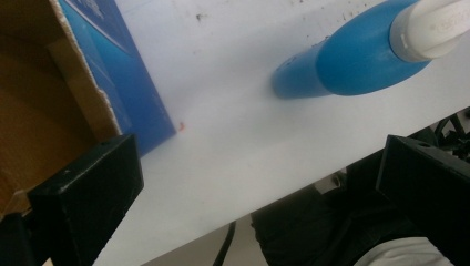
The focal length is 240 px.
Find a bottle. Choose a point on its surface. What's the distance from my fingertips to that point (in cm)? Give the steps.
Where the fingertips would meet: at (255, 149), depth ≈ 11.4 cm
Bottle: at (407, 31), depth ≈ 12.9 cm
Ahead = object depth − fingertip depth = 12.9 − 11.4 = 1.5 cm
Right of the fingertips ≈ 8.4 cm
Down from the fingertips ≈ -6.2 cm
Straight-line distance = √(ahead² + right² + down²) = √(1.5² + 8.4² + (-6.2)²) = 10.5 cm
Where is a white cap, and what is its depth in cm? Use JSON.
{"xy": [429, 26], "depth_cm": 12.3}
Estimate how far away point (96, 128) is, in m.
0.30
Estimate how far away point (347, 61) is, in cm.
15.5
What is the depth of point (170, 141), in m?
0.31
